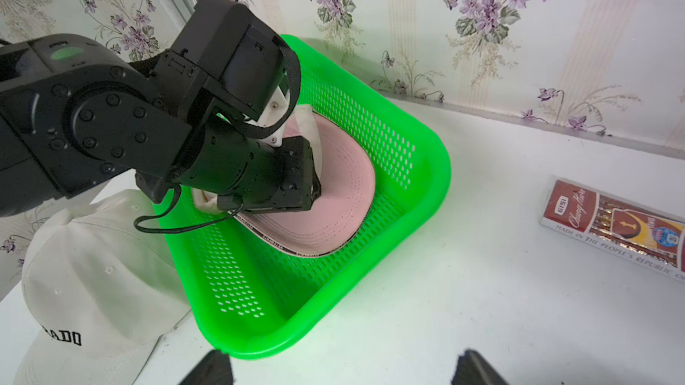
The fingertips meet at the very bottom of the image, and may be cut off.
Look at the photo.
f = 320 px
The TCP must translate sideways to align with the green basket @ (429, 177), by nine centimetres right.
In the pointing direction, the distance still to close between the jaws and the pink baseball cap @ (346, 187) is twenty-eight centimetres.
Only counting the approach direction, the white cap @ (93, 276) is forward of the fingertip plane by eighteen centimetres.
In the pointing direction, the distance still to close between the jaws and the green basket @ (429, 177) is twenty-one centimetres.
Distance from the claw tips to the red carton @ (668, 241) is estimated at thirty-six centimetres.
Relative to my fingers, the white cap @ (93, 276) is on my left.
